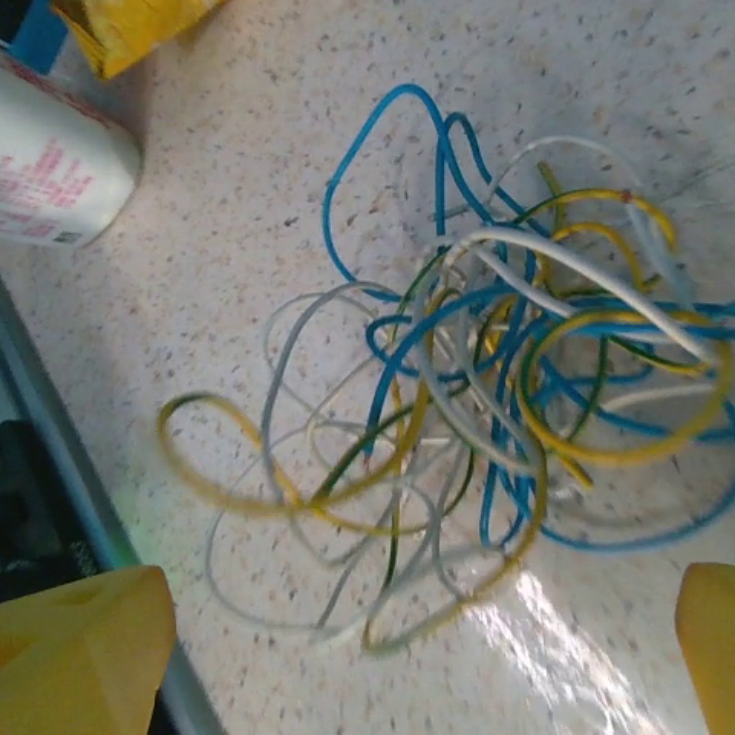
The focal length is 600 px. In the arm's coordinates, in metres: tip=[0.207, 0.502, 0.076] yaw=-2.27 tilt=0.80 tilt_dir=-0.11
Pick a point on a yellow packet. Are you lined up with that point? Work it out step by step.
Yellow packet: at (117, 31)
Going straight down, the gripper lands at: (552, 553)
Gap right in the image ≈ -0.133 m
Gap up in the image ≈ 0.175 m
Image right, in the arm's axes = (cos(yaw), sin(yaw)) = (cos(-2.27), sin(-2.27)) = (-0.644, -0.765)
Image up, in the arm's axes = (-sin(yaw), cos(yaw)) = (0.765, -0.644)
Move = gap right × image right + gap up × image up = -0.133 × (-0.644, -0.765) + 0.175 × (0.765, -0.644) = (0.220, -0.011) m
Goal = tip + move = (0.207, 0.502) + (0.220, -0.011) = (0.427, 0.491) m
Length of the move = √(0.220² + (-0.011)²) = 0.220 m
Lined up (within 0.02 m)? 0.220 ≥ 0.02, so no
